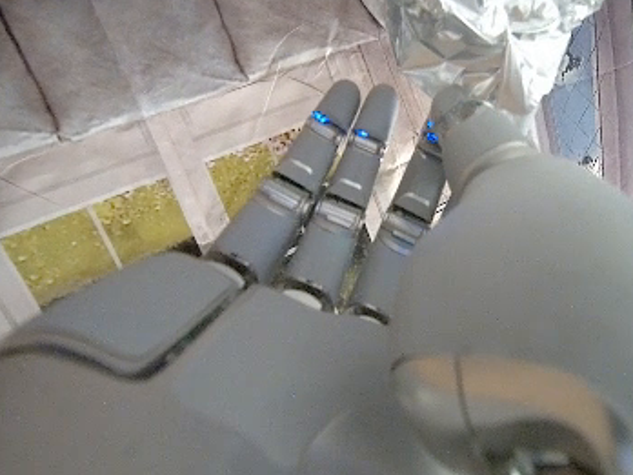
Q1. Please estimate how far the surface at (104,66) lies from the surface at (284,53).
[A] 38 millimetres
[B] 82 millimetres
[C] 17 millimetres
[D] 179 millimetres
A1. [D] 179 millimetres

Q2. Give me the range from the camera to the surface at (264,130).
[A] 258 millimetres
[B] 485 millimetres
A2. [B] 485 millimetres

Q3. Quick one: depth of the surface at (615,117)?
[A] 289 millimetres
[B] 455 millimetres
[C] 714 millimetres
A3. [C] 714 millimetres

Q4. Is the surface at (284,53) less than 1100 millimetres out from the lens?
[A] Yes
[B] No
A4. [A] Yes

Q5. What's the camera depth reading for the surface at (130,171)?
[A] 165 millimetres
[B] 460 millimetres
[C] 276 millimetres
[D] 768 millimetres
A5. [B] 460 millimetres

